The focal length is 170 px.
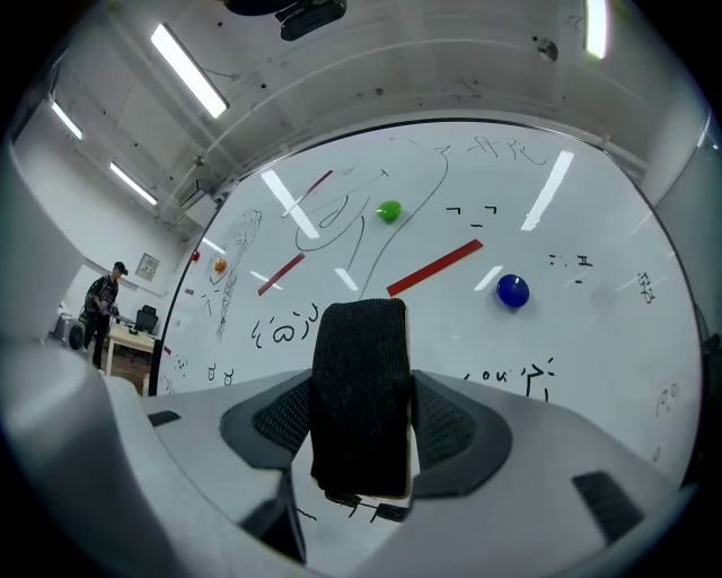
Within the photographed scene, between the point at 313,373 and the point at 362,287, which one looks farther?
the point at 362,287

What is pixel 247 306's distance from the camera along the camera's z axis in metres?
0.20

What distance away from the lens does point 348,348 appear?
3.96 inches

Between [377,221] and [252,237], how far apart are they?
0.754 ft

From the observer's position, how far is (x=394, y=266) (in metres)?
0.16

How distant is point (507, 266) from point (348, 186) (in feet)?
0.78

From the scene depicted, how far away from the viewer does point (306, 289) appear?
18.5 cm

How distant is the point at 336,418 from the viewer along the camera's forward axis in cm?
8.6

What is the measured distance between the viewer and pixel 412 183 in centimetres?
20.8

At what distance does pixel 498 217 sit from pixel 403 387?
0.20 meters

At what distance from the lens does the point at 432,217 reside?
17.5 centimetres

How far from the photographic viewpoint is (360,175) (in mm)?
249

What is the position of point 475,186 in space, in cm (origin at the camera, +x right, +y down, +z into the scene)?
(14.4, -13.0, 17.7)

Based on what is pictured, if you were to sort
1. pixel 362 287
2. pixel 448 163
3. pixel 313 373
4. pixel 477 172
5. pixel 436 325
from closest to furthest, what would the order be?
pixel 313 373 < pixel 436 325 < pixel 362 287 < pixel 477 172 < pixel 448 163

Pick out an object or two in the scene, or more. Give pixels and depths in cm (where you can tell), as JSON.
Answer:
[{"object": "person", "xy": [107, 297]}, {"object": "black felt eraser", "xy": [361, 374], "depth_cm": 9.3}]

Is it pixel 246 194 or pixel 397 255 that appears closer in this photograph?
pixel 397 255

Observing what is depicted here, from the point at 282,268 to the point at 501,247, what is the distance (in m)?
0.25

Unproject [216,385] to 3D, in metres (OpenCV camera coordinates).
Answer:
(-0.201, 0.134, 0.170)
